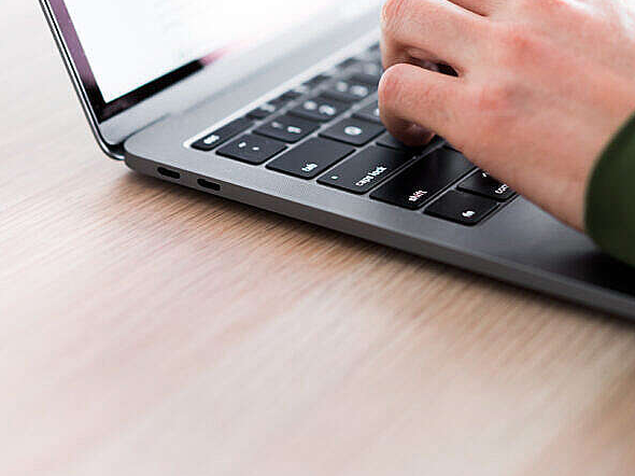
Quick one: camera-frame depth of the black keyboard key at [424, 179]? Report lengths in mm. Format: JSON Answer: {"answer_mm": 499}
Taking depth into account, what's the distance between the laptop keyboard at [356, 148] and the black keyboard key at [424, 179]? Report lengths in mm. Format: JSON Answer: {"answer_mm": 35}
